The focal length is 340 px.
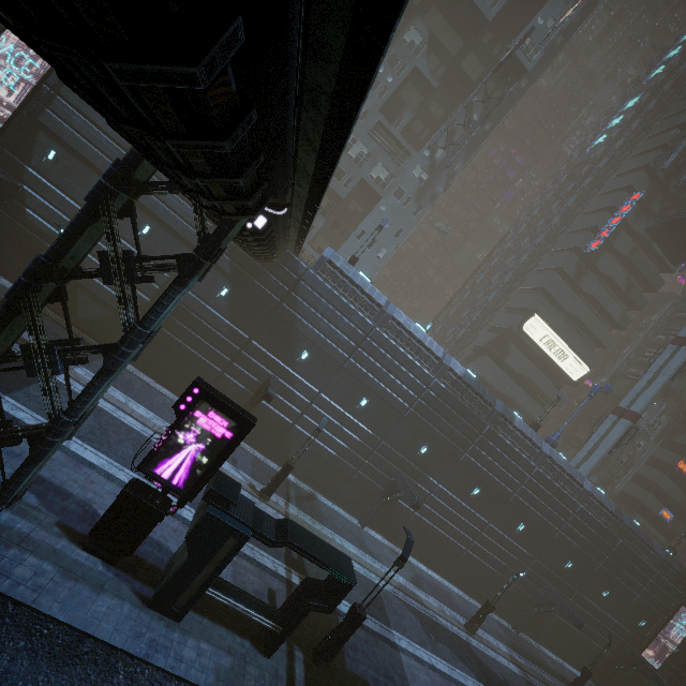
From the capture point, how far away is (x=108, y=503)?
1220cm

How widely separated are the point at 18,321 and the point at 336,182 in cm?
3193

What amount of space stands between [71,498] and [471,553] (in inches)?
1116

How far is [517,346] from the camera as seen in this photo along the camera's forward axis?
4047cm

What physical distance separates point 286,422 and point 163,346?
9410mm

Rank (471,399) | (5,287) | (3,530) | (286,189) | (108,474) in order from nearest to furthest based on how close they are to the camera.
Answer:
1. (286,189)
2. (3,530)
3. (108,474)
4. (5,287)
5. (471,399)

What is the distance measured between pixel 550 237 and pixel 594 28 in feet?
167

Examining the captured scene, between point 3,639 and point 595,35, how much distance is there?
9746 centimetres

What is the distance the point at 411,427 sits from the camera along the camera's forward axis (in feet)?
84.1

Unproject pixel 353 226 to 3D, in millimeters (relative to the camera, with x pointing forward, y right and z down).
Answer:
(40875, 1213, -13859)

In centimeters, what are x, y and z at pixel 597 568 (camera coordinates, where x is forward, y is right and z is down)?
(3062, 2273, 2015)

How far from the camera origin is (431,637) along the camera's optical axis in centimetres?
1953

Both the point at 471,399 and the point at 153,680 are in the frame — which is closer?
the point at 153,680

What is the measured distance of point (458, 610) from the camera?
25.0 metres

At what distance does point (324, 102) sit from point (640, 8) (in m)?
97.8

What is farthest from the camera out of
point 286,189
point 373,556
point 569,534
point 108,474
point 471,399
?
point 569,534

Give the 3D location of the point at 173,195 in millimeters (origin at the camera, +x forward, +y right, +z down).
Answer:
(20469, -10138, -8795)

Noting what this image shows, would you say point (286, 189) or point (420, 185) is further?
point (420, 185)

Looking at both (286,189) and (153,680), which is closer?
(286,189)

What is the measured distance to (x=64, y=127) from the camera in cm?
1906

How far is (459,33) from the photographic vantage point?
3531 cm

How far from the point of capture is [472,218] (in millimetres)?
64250

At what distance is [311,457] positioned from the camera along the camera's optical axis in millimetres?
24672
